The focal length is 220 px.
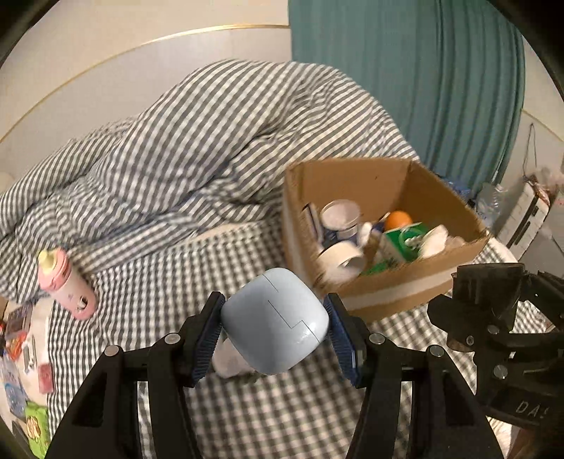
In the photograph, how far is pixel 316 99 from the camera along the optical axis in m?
0.422

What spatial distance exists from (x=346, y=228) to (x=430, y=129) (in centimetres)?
242.1

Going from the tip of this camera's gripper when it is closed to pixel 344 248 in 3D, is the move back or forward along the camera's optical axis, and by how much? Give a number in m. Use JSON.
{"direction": "forward", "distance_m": 0.159}

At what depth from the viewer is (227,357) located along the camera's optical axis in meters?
0.232

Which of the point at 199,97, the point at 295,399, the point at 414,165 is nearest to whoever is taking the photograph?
the point at 295,399

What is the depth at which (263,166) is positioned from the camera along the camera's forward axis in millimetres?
389

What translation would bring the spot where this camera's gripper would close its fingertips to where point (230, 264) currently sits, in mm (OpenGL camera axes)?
(-78, -7, -257)

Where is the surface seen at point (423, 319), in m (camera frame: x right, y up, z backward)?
(0.240, -0.123, -0.271)

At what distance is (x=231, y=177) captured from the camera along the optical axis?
0.416 meters

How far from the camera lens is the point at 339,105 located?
0.411m

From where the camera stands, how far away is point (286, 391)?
0.770 feet

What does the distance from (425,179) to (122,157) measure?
53.9cm

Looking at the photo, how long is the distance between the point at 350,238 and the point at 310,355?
181mm

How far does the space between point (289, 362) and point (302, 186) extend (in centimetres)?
30.5

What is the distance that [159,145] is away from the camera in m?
0.301

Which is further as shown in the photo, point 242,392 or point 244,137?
point 244,137

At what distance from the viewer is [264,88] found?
33.7 centimetres

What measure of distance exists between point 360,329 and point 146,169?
382 mm

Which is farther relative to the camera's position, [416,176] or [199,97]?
[416,176]

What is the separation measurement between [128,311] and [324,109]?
57.3 centimetres

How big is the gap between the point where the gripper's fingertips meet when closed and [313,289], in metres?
0.073

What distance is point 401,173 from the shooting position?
361mm

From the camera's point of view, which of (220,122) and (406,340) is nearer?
(406,340)

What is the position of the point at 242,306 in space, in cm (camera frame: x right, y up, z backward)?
(-1.6, -3.2, -10.5)

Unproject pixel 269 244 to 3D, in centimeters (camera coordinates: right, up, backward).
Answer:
(-0.8, -0.5, -41.8)

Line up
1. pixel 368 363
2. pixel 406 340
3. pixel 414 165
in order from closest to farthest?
1. pixel 368 363
2. pixel 406 340
3. pixel 414 165

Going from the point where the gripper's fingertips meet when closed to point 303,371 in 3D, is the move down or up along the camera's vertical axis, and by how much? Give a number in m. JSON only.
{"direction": "down", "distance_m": 0.139}
